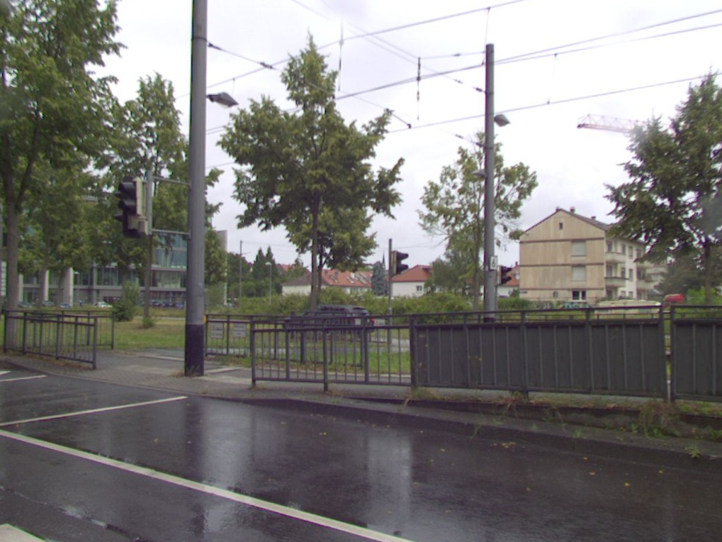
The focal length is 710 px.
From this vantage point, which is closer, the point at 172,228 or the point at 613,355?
the point at 613,355

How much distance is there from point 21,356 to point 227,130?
1337 cm

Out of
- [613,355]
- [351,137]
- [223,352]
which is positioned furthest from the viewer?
[351,137]

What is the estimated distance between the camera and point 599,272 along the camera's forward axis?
81.6 meters

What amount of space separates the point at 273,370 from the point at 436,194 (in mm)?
25600

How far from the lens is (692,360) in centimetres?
678

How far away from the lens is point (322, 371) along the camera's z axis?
31.8 feet

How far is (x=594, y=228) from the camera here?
82.1 meters

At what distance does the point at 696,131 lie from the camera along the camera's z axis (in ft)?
91.2

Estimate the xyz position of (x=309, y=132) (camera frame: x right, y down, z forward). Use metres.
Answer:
(-1.80, -4.61, 24.15)

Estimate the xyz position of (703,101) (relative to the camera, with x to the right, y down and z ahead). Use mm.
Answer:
(13179, -6380, 28531)

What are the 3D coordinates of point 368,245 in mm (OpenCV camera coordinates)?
(391, -1498, 42282)

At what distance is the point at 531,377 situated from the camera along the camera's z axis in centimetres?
779

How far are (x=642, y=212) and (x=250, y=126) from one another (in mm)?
15858

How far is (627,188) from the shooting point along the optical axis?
29234 millimetres

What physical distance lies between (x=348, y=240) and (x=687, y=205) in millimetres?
16547

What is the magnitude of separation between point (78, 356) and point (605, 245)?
76126 millimetres

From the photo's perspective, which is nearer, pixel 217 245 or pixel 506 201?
pixel 506 201

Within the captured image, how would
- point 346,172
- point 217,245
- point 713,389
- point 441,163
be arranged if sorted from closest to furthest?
point 713,389 < point 346,172 < point 441,163 < point 217,245

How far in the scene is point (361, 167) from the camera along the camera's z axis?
24687 mm

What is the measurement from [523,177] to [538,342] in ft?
89.4

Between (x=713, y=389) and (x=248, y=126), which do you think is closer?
(x=713, y=389)

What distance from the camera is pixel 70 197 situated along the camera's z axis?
37445mm
